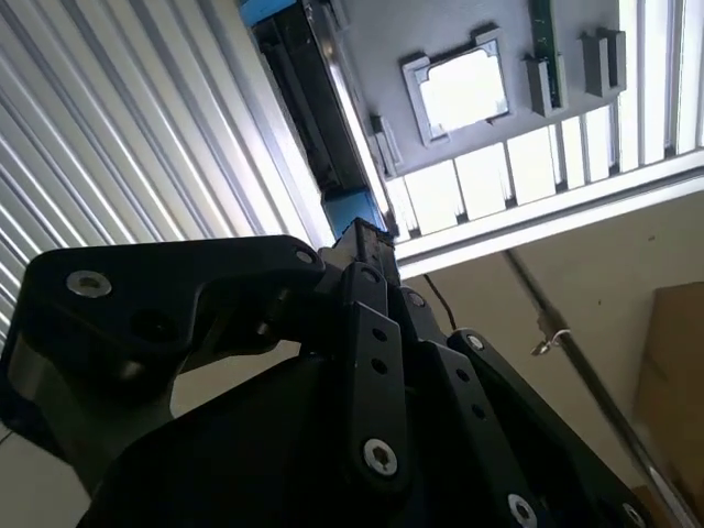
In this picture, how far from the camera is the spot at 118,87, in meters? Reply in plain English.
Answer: The spot at 118,87 appears at a camera distance of 0.308m.
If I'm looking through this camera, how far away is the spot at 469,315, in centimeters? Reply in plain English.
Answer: The range from the camera to the spot at 469,315 is 131.1cm.
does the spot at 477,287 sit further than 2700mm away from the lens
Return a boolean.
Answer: false
